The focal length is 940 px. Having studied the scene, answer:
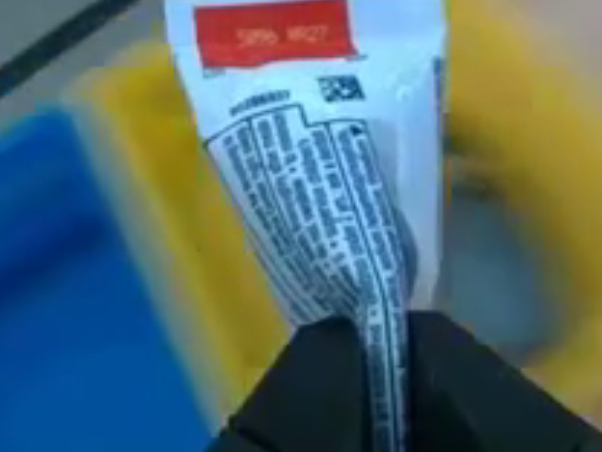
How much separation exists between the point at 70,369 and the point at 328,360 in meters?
0.228

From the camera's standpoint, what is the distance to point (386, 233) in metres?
0.107

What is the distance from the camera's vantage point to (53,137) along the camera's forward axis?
0.273 meters

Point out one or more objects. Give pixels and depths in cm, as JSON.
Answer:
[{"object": "white tube", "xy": [325, 169], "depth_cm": 11.1}]

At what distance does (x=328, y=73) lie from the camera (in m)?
0.118

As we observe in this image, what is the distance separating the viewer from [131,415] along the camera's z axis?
11.37 inches

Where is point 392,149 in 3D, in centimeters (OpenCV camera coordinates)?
(1.1, -0.9, 11.3)

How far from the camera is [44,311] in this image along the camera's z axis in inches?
12.45

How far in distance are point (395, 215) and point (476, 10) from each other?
166 mm

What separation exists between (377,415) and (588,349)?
0.452 ft

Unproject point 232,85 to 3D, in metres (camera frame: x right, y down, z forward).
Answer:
(-0.009, -0.018, 0.119)

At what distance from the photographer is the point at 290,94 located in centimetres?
11.6

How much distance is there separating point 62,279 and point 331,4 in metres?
0.214

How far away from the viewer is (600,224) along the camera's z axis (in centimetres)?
23.8

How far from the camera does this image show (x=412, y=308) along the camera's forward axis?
0.103 m
